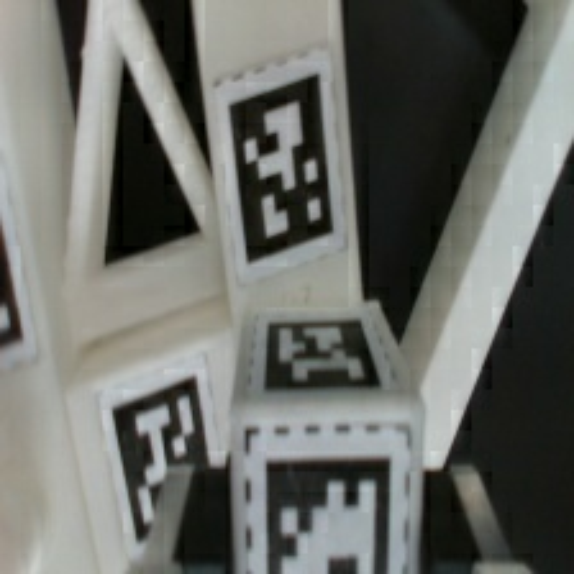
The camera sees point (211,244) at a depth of 10.6 cm.
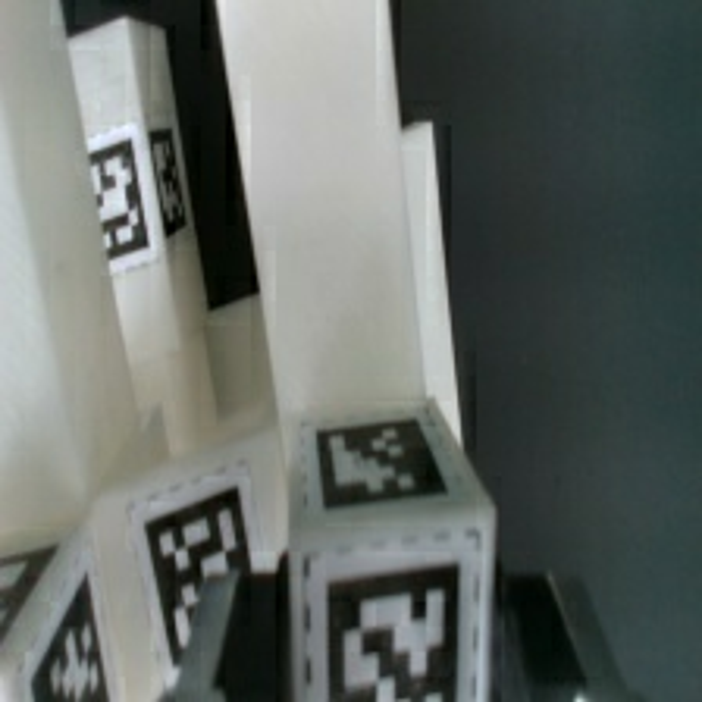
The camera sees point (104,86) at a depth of 15.9 cm.
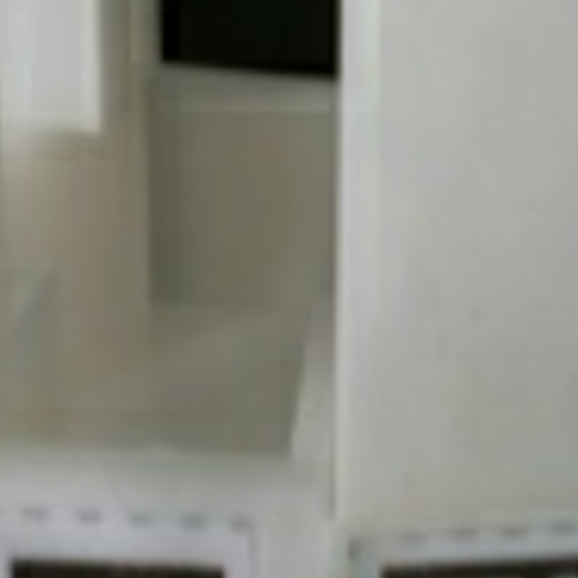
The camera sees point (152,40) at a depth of 19.3 cm.
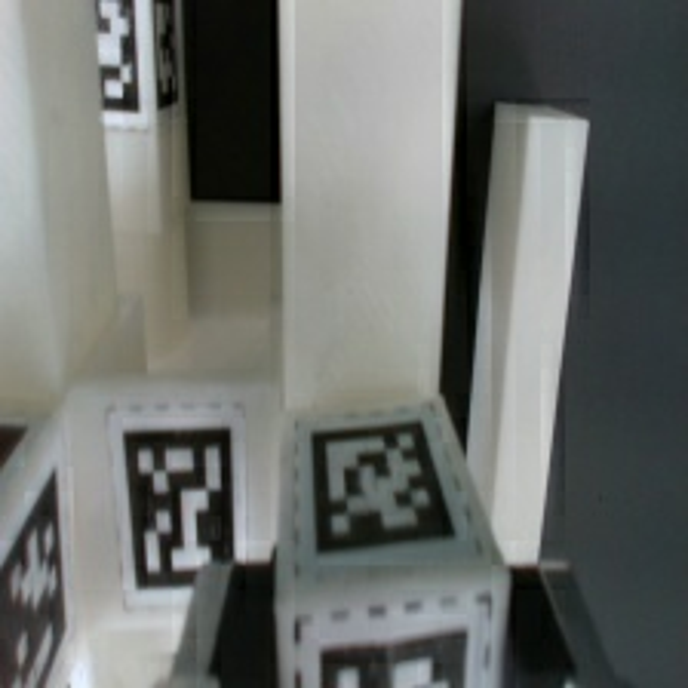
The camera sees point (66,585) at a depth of 9.0 cm.
